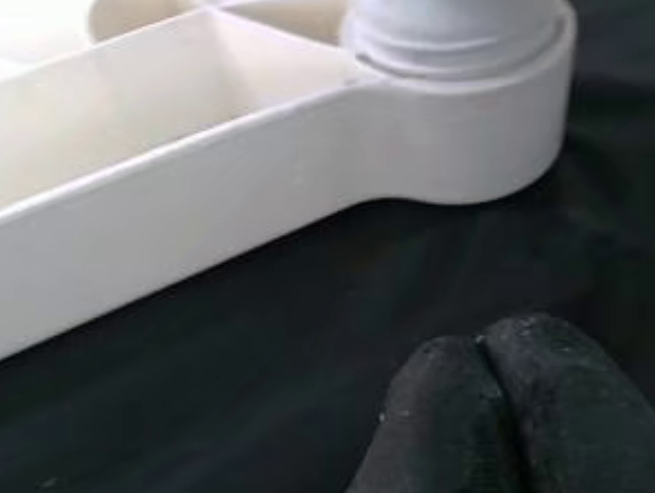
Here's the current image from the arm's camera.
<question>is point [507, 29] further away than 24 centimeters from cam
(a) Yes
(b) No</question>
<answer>(b)</answer>
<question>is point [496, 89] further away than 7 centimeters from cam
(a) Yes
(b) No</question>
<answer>(a)</answer>
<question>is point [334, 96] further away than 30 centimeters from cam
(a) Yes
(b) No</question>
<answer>(b)</answer>
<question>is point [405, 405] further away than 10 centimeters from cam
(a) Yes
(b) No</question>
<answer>(b)</answer>
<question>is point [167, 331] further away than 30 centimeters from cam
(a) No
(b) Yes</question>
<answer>(a)</answer>
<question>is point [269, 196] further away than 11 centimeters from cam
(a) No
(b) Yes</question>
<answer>(b)</answer>
